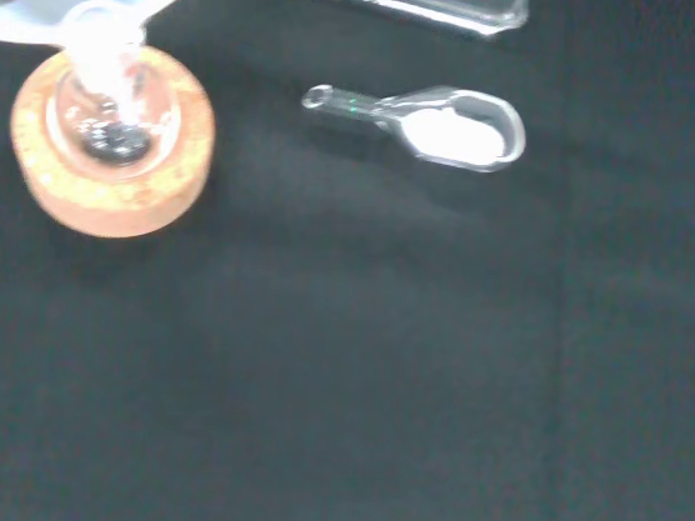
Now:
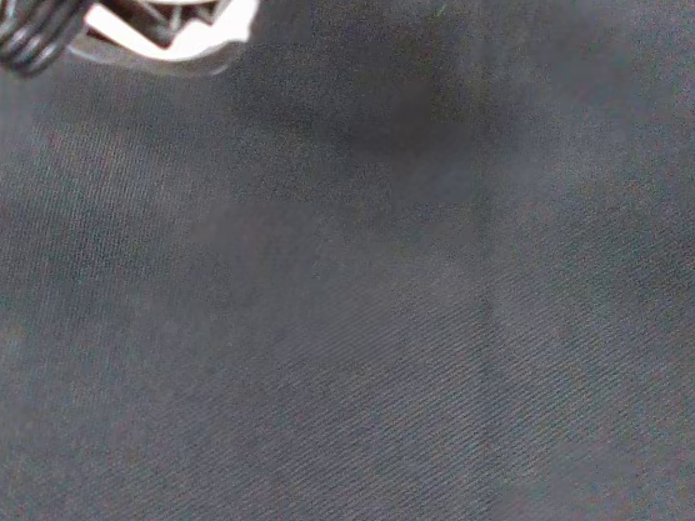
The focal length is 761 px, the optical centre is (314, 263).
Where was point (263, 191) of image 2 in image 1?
[478, 213]
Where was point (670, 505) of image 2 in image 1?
[627, 350]
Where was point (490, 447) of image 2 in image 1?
[563, 323]
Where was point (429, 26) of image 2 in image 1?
[545, 141]
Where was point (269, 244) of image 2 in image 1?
[481, 236]
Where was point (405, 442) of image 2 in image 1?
[533, 318]
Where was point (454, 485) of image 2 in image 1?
[550, 335]
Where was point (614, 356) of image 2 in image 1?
[611, 293]
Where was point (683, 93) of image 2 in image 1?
[650, 183]
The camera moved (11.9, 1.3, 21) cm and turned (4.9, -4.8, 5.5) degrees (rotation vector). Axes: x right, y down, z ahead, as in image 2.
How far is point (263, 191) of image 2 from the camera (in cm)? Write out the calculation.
Match in image 1: (478, 213)
Lens distortion: small
Without the rotation = (478, 213) rotated by (-4.9, 4.8, -5.5) degrees = (543, 259)
Disparity in x = 543 - 263 = 280 px
Pixels from centre = 543 - 314 = 229 px
Depth = (focal length · move right - pixels from centre · move ahead) / disparity = (761 · 11.9 - 229 · 21) / 280 = (9055.9 - 4809) / 280 = 4246.9 / 280 = 15.2 cm
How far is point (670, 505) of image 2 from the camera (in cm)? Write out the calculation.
Match in image 1: (627, 350)
Lens distortion: small
Without the rotation = (627, 350) rotated by (-4.9, 4.8, -5.5) degrees = (719, 386)
Disparity in y = 386 - 505 = -119 px
Pixels from centre = 386 - 263 = 123 px
Depth = (focal length · move down - pixels from centre · move ahead) / disparity = (761 · 1.3 - 123 · 21) / (-119) = (989.3 - 2583) / (-119) = -1593.7 / (-119) = 13.4 cm
